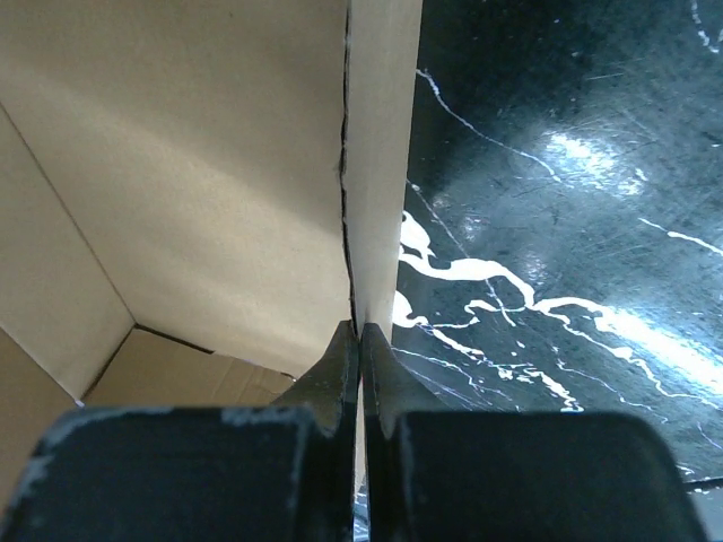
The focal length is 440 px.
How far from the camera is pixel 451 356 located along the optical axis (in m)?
0.216

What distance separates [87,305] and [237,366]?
3.91 inches

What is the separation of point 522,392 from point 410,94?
0.158m

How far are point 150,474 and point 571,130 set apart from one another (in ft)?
0.420

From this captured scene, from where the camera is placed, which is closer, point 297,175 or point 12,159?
point 297,175

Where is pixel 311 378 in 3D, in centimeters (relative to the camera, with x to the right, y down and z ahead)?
(-1.2, 2.2, 9.7)

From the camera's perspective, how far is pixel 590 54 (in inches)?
4.21

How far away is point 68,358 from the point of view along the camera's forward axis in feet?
0.866

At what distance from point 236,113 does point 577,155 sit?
0.363ft

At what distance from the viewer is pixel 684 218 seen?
5.08 inches

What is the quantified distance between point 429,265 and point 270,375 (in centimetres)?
16.3

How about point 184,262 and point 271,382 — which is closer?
point 184,262

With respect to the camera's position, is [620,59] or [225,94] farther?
[225,94]

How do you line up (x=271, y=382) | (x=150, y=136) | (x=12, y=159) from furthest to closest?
(x=271, y=382)
(x=12, y=159)
(x=150, y=136)

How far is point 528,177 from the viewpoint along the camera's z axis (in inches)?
5.35

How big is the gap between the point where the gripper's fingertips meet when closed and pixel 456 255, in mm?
49

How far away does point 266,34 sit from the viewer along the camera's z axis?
128 mm

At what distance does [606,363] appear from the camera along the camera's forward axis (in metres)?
0.184

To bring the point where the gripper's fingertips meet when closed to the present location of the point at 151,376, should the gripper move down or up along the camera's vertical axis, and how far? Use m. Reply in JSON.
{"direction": "down", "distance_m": 0.047}

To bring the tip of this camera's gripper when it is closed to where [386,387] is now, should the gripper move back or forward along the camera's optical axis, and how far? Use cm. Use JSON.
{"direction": "back", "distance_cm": 5.9}

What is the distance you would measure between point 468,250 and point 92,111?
6.22 inches

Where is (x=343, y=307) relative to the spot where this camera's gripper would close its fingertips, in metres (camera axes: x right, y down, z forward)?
(-0.009, -0.004, 0.064)

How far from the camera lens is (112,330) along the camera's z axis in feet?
0.952

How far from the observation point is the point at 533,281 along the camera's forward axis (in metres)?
0.165

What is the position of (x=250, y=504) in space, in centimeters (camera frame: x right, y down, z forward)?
(-0.8, 1.5, 2.9)

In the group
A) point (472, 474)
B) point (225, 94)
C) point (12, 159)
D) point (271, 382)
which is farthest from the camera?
point (271, 382)

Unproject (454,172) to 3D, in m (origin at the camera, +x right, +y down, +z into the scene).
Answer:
(0.029, -0.033, 0.143)
